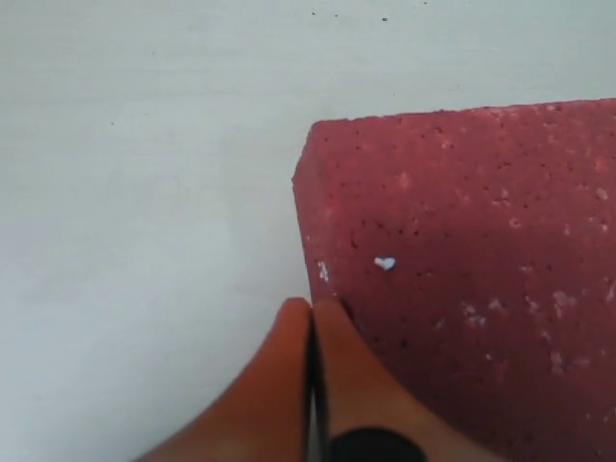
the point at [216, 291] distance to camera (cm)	15.0
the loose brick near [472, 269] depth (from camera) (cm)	11.4
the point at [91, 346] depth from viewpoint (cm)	13.8
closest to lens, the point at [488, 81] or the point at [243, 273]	point at [243, 273]
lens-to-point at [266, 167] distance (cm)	16.8
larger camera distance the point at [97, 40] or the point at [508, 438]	point at [97, 40]
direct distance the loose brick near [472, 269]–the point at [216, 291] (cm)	7.8
